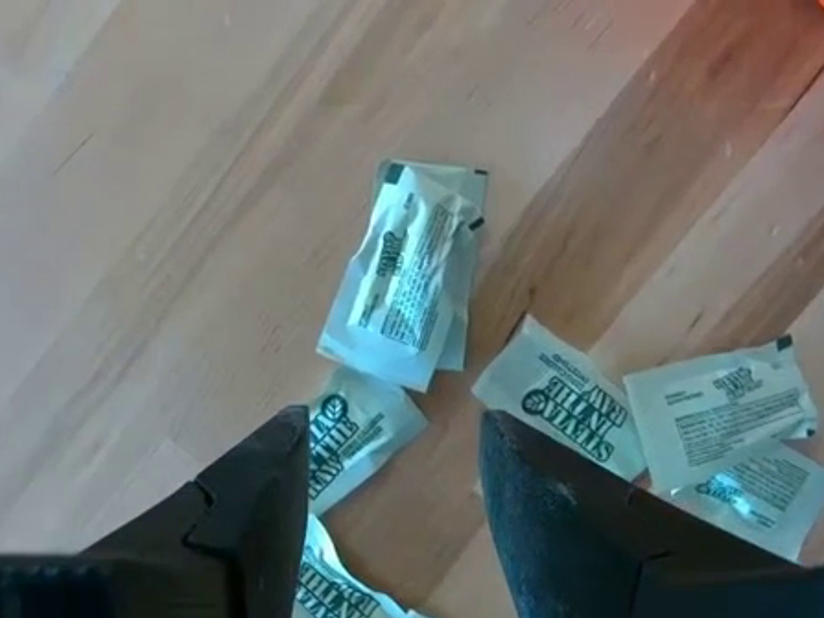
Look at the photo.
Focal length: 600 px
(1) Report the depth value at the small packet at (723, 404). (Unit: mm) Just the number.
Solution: 177
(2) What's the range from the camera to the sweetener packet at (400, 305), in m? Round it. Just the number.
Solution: 0.18
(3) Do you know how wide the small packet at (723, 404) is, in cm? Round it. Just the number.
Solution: 3
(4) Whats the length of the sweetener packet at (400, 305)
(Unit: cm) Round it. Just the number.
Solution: 6
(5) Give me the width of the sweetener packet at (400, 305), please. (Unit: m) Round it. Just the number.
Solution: 0.04
